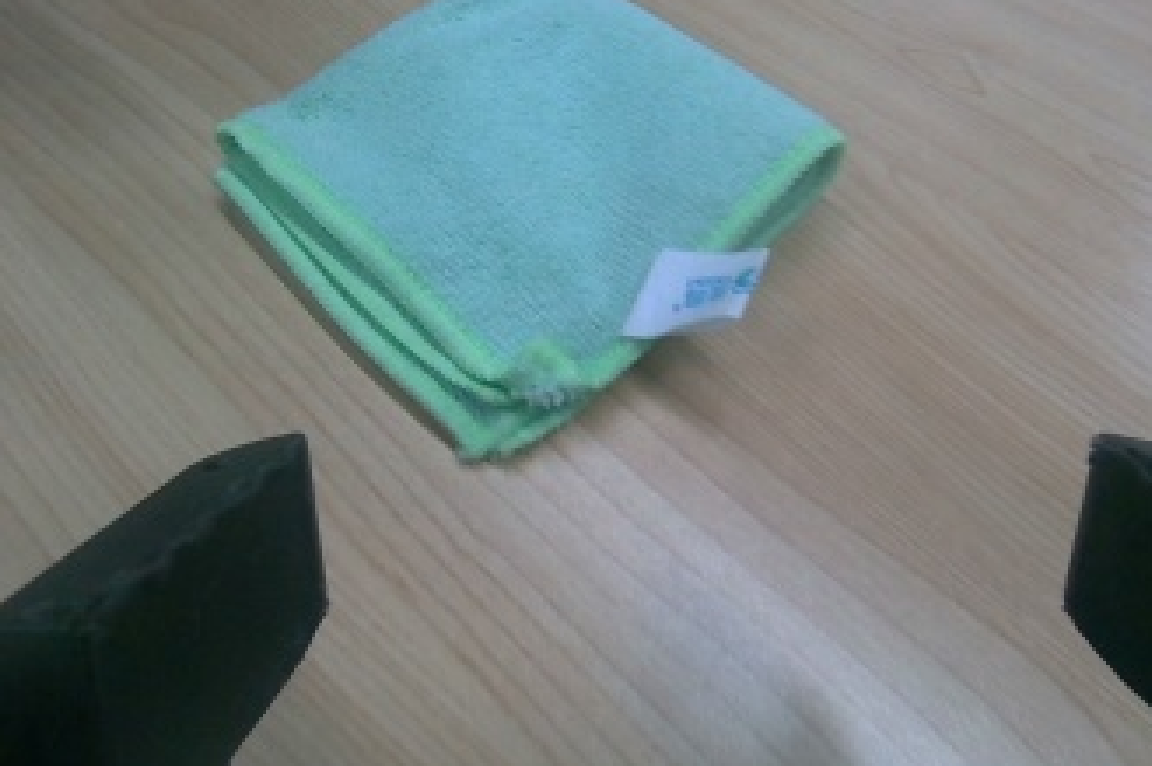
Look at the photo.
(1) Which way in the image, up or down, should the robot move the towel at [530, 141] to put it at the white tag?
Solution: Down.
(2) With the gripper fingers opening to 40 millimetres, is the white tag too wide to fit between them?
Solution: No.
